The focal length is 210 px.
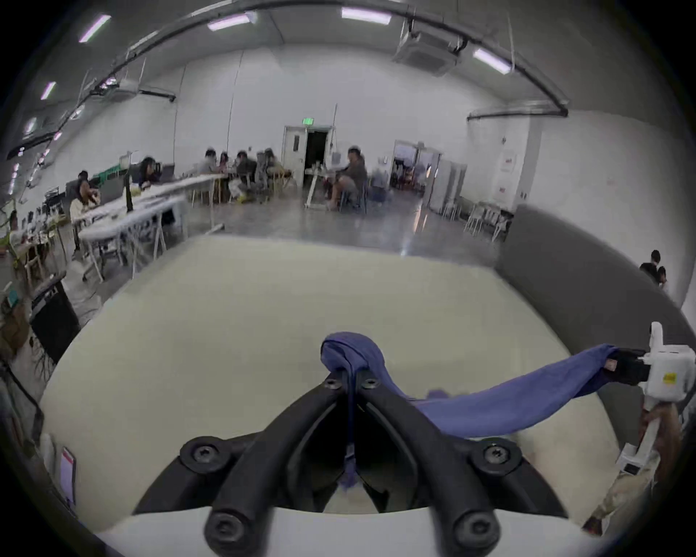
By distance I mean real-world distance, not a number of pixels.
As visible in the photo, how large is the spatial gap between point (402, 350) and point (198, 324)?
0.59 m

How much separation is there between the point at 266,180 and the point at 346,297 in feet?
13.73

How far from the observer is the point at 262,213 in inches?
133.65

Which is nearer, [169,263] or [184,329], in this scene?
[184,329]

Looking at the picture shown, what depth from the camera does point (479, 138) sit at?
17.466 feet

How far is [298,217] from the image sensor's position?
342.3 cm

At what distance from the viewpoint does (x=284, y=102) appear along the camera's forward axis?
463.9 centimetres

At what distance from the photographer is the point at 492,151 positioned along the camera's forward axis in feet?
18.15

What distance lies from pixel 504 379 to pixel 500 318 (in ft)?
1.12

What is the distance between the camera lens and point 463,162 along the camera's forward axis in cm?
586.3

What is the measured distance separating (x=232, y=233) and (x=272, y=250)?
76.34 inches

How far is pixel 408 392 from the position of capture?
16.54 inches

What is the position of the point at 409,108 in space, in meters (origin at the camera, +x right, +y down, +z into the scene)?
(1.954, -5.465, 4.945)

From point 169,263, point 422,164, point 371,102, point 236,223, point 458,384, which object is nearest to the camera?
point 458,384

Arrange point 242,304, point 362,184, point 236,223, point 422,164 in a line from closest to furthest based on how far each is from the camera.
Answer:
point 242,304
point 236,223
point 362,184
point 422,164

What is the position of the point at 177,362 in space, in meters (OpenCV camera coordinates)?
(-0.417, 0.205, 0.364)

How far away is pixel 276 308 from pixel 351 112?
683.8cm

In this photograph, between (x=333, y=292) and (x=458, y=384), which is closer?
(x=458, y=384)

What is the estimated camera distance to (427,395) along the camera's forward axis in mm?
413

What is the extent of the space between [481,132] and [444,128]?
158.3cm

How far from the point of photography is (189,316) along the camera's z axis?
19.69 inches

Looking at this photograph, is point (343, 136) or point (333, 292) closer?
point (333, 292)

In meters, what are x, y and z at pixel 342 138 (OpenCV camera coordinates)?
(-0.198, -4.369, 5.470)
